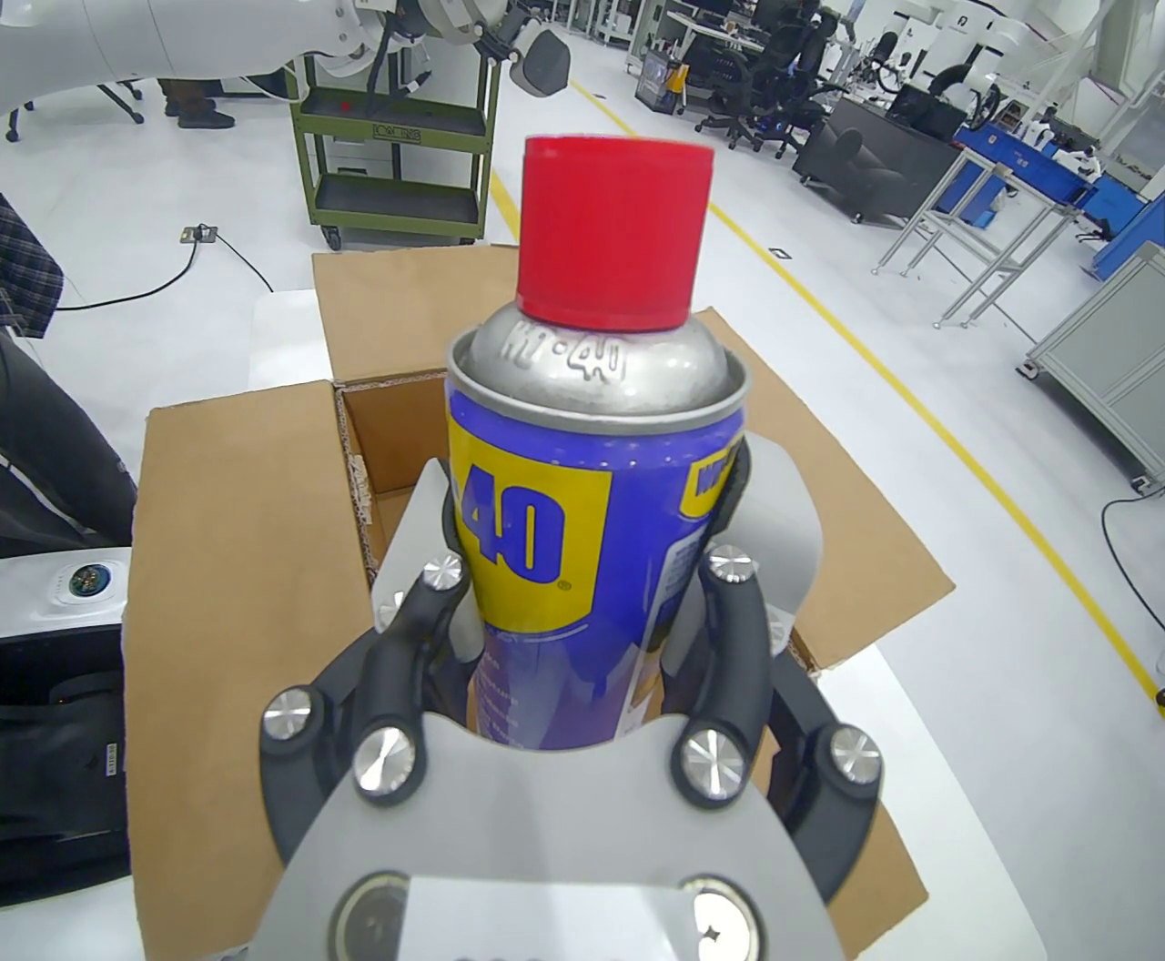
Q1. Turning the picture 90 degrees clockwise into portrait, which half would hold the cardboard box near 257,545, the bottom or top?
A1. top

Q2. In normalised coordinates running from -1 at the left edge to +1 at the right edge, is the cardboard box near 257,545's horizontal coordinate negative or positive?
A2. negative

